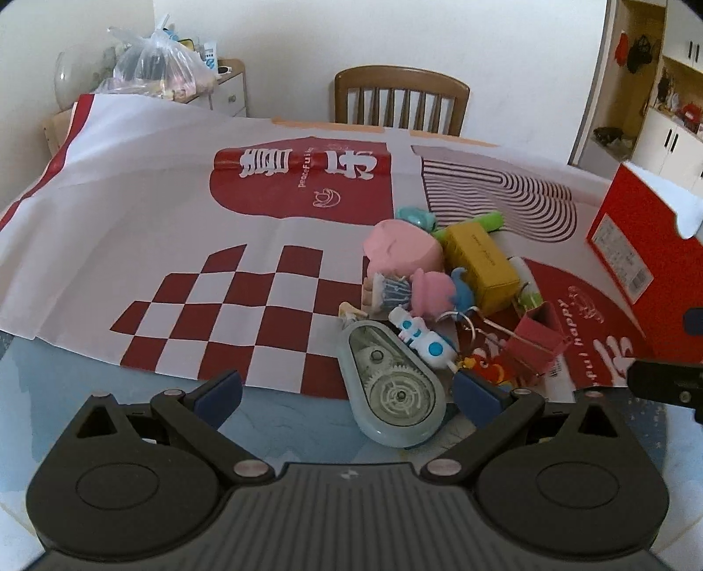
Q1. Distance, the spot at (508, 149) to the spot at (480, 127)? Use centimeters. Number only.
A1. 70.8

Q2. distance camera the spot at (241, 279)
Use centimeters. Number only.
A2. 24.3

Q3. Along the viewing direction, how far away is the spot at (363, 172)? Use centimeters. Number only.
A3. 36.8

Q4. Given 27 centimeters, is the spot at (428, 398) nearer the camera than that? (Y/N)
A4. Y

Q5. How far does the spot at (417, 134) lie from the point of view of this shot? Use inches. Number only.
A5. 19.0

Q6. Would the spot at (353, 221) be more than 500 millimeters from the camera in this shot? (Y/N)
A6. N

